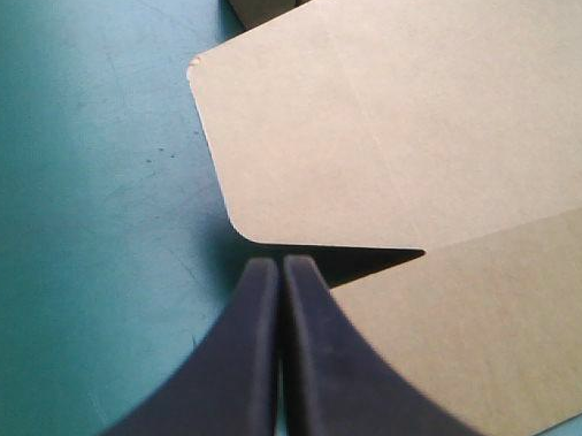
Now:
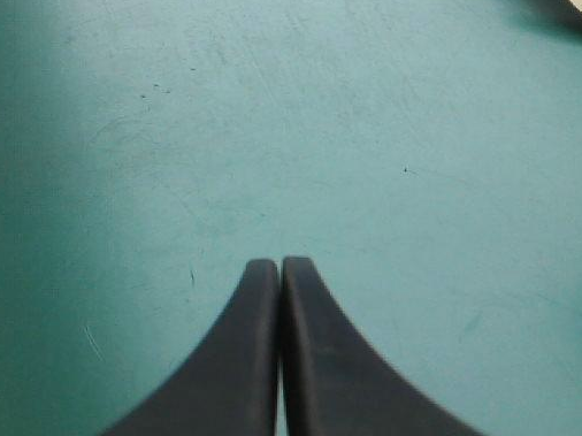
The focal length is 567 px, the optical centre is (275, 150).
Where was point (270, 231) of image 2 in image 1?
hidden
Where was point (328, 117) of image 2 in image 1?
hidden
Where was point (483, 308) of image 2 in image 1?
hidden
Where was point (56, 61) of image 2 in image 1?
[68, 127]
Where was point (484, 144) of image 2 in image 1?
hidden
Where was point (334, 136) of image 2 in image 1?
hidden
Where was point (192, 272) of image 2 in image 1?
[194, 337]
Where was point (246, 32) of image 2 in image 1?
hidden
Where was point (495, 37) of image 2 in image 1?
hidden
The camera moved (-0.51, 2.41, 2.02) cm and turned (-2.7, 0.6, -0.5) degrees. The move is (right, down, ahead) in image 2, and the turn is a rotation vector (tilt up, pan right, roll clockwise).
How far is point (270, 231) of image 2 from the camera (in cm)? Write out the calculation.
In image 1: hidden, so can't triangulate
Estimated depth ≈ 31.6 cm
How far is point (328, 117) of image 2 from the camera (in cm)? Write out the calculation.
In image 1: hidden, so can't triangulate
Estimated depth ≈ 37.9 cm
